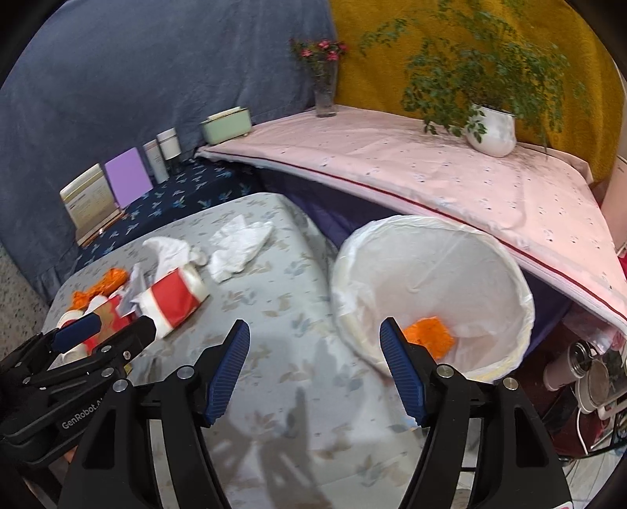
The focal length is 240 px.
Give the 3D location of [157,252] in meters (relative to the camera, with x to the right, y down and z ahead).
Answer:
(-0.232, -0.015, 0.302)

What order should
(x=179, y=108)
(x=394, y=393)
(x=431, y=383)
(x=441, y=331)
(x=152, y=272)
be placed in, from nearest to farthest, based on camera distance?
1. (x=431, y=383)
2. (x=394, y=393)
3. (x=152, y=272)
4. (x=441, y=331)
5. (x=179, y=108)

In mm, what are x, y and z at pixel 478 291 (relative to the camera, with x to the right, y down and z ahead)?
(250, 44, 311)

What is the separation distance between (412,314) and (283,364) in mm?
302

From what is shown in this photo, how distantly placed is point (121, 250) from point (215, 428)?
1.552ft

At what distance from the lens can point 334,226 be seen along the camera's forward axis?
0.765 m

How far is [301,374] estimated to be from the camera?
20.2 cm

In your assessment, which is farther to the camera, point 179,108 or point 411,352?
point 179,108

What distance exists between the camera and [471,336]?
1.054 ft

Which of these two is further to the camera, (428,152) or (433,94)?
(428,152)

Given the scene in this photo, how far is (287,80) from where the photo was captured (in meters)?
0.930

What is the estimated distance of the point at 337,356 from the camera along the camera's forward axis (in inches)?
8.20

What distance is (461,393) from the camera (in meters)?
0.060

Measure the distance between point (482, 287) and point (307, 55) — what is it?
41.42 inches

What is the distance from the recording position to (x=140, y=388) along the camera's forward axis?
2.59 inches

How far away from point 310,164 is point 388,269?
0.271m

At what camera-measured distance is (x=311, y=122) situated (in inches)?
34.61

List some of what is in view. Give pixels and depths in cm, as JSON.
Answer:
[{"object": "lined trash bin", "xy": [504, 258], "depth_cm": 24.9}, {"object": "orange bag", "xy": [428, 338], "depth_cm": 39.7}]
